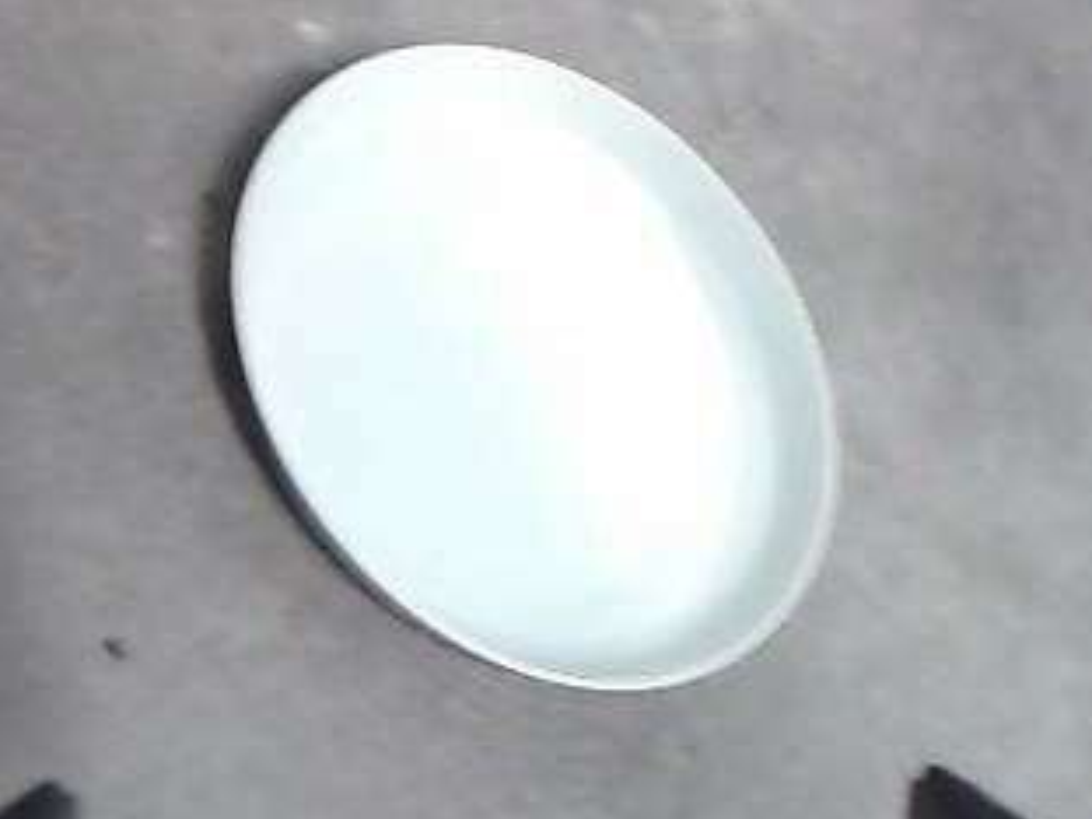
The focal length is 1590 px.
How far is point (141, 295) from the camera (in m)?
0.387
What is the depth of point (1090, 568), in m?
0.534
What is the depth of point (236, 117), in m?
0.423
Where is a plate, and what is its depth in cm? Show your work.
Location: (533, 355)
Endpoints: (280, 119), (782, 621)
Apparent size = √((782 − 280)² + (621 − 119)²) = 710 px
Real size ≈ 19.1 cm
Distance from the camera = focal length × real size ÷ apparent size = 1590 × 19.1 ÷ 710 = 42.8 cm
